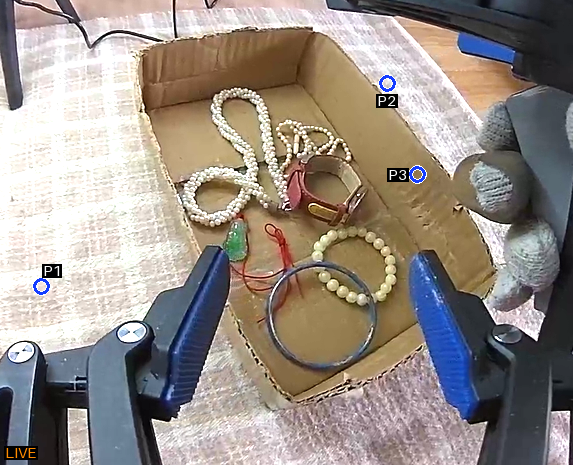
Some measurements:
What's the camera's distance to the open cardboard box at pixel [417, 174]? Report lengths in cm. Around 28.0 centimetres
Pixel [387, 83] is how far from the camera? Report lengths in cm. Around 39.3 centimetres
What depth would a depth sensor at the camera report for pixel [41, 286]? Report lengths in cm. Around 22.0 centimetres
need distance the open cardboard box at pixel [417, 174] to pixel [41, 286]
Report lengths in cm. Around 27.6 centimetres
